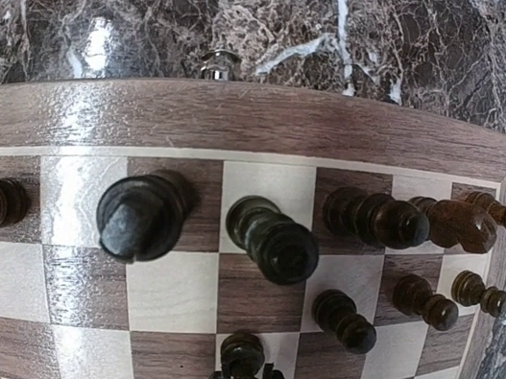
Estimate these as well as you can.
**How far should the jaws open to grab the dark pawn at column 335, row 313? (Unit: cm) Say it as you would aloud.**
One centimetre.

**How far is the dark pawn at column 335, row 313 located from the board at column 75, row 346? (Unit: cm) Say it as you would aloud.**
Nine centimetres.

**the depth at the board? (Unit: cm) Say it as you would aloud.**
Ten centimetres.

